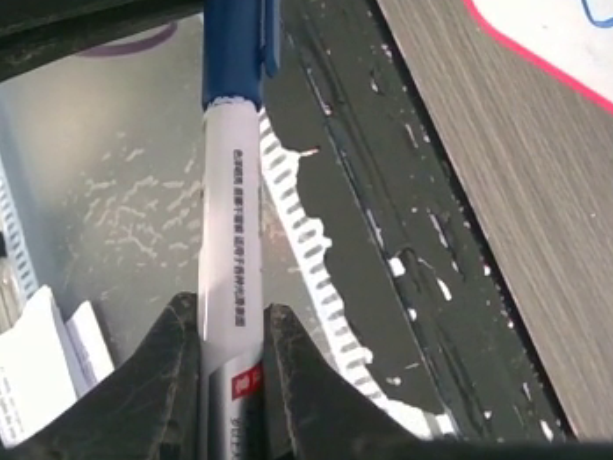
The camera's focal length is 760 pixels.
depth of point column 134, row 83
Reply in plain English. The z-distance from the camera to point column 134, row 83 is 61.6 centimeters.
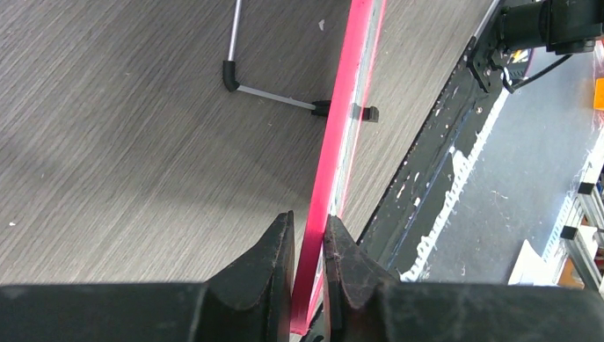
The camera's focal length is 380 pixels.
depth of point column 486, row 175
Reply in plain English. The z-distance from the camera to point column 486, row 175 is 58.9 centimeters.
